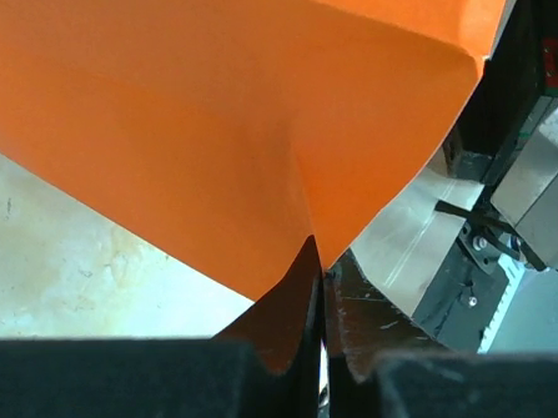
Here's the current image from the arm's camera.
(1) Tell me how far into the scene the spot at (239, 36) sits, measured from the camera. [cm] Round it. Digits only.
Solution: 12
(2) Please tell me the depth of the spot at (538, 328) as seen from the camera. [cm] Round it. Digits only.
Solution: 55
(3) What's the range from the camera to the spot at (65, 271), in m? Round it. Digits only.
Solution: 0.30
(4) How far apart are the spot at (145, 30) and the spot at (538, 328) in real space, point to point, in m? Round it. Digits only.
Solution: 0.55
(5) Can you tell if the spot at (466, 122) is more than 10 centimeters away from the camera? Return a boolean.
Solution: true
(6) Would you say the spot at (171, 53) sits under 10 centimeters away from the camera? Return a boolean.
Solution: false
